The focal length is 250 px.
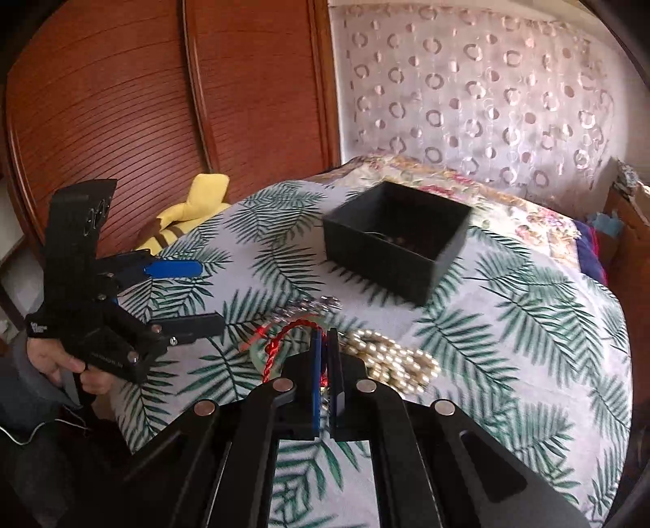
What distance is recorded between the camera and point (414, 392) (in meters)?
0.164

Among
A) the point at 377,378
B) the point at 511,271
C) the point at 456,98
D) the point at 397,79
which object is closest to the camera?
the point at 377,378

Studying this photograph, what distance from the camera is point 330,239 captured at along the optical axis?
26.4 centimetres

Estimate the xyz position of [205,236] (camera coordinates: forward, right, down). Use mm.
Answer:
(369, -190, -60)

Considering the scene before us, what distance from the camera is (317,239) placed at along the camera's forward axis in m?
0.325

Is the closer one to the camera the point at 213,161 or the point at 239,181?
the point at 213,161

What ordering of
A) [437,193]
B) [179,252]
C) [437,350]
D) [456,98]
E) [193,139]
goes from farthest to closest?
[456,98], [437,193], [193,139], [179,252], [437,350]

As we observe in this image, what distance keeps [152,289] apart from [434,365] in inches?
13.35

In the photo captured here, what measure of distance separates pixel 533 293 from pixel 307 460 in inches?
11.18

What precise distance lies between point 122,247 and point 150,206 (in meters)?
0.180

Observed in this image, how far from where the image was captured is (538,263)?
24.6 centimetres

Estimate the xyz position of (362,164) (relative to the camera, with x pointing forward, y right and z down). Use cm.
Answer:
(124.5, 21.0, -58.8)

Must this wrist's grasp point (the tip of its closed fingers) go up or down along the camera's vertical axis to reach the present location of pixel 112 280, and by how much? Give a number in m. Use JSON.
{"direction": "up", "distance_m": 0.031}

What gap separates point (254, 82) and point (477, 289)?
108.8cm

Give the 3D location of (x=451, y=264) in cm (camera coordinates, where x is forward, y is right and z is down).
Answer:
(24.6, 13.8, -1.1)

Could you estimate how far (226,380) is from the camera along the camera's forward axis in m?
0.185

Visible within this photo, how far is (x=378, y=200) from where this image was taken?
1.046ft

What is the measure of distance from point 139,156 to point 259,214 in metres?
0.623

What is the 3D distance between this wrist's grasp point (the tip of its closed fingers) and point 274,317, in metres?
0.113

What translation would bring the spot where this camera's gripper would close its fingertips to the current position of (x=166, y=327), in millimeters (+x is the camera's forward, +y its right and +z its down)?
(0, -98, -4)

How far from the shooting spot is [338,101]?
1938 mm

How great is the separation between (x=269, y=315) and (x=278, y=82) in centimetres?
111.8

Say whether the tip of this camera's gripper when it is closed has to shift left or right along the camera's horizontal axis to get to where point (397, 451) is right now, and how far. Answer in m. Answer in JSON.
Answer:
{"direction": "right", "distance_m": 0.018}

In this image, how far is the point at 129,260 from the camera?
0.187 metres

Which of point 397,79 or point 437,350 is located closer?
point 437,350

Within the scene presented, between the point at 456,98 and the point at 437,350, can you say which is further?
the point at 456,98

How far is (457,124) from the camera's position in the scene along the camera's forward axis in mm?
1485
